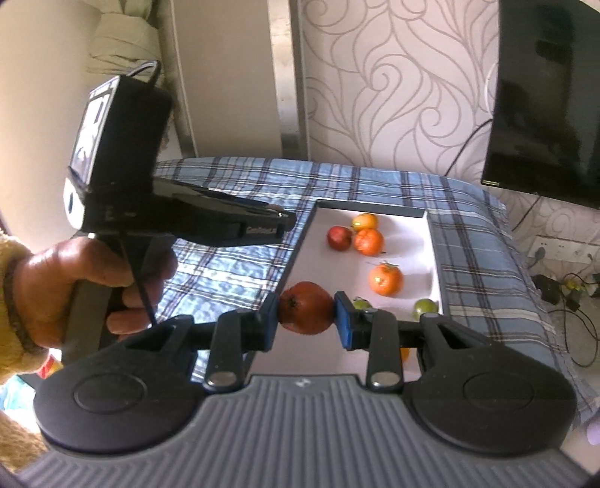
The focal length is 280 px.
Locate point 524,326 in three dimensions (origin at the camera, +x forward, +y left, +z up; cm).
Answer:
(23.7, -25.8, -11.2)

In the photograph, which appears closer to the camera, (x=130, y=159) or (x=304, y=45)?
(x=130, y=159)

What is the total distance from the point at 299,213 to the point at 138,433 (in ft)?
1.444

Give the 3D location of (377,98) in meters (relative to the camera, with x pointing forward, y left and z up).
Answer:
(0.598, -0.175, 0.315)

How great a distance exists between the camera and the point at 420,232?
0.382m

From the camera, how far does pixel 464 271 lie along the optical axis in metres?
0.331

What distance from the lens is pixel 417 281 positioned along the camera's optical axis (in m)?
0.320

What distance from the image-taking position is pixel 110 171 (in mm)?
101

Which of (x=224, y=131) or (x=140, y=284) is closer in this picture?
(x=140, y=284)

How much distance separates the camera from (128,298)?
13.2cm

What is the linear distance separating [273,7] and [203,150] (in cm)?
45.3

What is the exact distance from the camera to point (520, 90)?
399 mm

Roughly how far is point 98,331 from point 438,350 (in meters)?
0.167

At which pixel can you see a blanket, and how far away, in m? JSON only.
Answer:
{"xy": [462, 250], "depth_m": 0.363}

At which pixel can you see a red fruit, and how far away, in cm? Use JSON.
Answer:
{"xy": [306, 308], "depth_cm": 12.1}

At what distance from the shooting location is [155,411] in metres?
0.041

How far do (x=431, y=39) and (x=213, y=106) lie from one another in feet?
1.889

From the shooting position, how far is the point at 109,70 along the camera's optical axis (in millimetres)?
490
